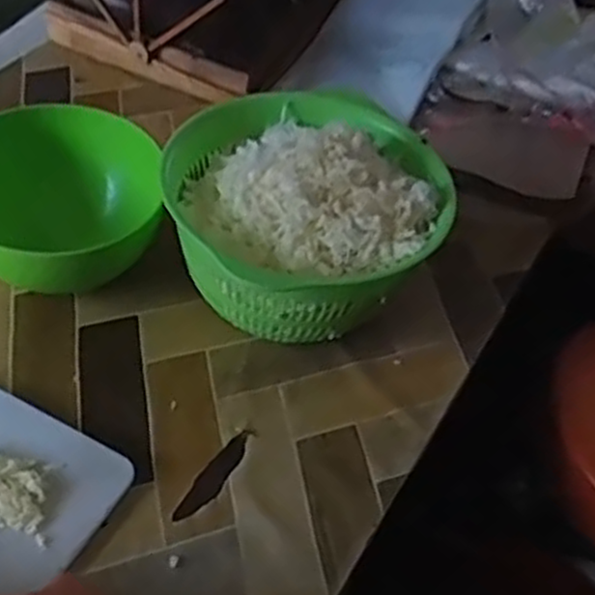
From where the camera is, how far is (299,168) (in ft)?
1.96

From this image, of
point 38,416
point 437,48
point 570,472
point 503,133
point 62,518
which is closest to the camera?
point 62,518

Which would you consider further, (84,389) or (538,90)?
(538,90)

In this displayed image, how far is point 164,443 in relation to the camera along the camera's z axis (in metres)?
0.57

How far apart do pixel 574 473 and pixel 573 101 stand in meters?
0.37

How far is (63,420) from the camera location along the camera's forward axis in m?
0.57

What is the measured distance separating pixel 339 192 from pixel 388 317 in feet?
0.43

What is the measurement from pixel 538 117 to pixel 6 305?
0.57 metres

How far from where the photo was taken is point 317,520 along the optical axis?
1.814ft

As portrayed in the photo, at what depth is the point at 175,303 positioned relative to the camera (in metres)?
0.67

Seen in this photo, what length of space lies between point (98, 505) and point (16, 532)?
0.193 ft

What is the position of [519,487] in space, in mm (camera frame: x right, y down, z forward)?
(198, 172, 707)

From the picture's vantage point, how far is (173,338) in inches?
25.37

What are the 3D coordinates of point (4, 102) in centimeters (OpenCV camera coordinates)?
(-30.9, -20.2, 82.7)

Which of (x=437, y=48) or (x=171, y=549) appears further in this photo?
(x=437, y=48)

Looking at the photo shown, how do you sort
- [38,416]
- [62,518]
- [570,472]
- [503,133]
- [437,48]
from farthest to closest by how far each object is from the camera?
[437,48], [503,133], [570,472], [38,416], [62,518]

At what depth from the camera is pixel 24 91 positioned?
33.41 inches

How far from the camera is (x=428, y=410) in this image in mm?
640

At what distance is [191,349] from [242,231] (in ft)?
0.36

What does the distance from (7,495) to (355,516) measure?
0.824 ft

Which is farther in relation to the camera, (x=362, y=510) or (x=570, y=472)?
(x=570, y=472)

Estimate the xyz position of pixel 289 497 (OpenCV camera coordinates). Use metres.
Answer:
(-0.006, 0.148, 0.562)

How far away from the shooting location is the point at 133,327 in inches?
25.52
